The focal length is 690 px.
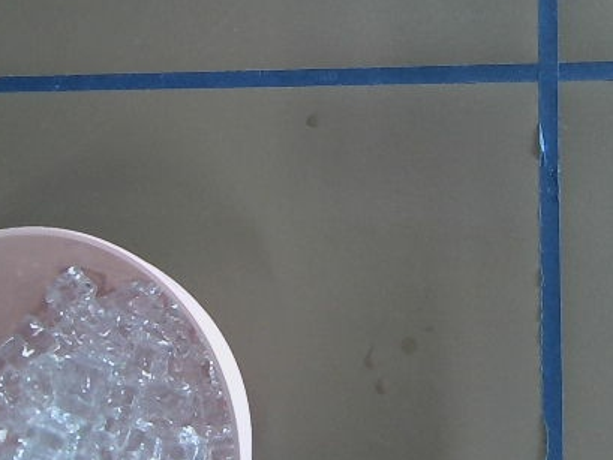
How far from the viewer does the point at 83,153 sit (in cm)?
42.3

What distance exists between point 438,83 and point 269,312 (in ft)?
0.522

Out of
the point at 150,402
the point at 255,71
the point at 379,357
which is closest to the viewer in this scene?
the point at 150,402

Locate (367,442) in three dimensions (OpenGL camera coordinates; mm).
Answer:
(33, -112, -376)

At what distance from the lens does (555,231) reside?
0.361 meters

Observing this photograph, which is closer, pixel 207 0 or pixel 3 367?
pixel 3 367

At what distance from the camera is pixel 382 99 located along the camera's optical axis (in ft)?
1.264

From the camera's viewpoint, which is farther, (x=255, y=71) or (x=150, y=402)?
(x=255, y=71)

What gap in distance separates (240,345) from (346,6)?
0.663 feet

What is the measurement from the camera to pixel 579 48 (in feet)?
1.193

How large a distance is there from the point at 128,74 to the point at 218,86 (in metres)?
0.058

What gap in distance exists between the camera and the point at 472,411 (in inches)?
14.38

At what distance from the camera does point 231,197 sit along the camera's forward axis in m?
0.401

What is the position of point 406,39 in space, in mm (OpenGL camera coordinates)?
(57, 108, -384)

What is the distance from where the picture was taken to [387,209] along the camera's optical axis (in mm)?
381

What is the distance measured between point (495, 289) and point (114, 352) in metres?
0.198

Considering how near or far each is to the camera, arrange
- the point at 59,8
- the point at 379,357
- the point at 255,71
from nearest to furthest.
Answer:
the point at 379,357, the point at 255,71, the point at 59,8

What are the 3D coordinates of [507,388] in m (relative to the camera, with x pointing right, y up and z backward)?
(0.104, -0.082, -0.362)

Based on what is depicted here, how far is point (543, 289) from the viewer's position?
36.1 cm

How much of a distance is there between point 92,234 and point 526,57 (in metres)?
0.270

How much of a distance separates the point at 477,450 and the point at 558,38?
0.224 meters

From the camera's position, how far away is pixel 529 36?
14.54 inches

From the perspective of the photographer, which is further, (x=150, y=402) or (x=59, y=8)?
(x=59, y=8)
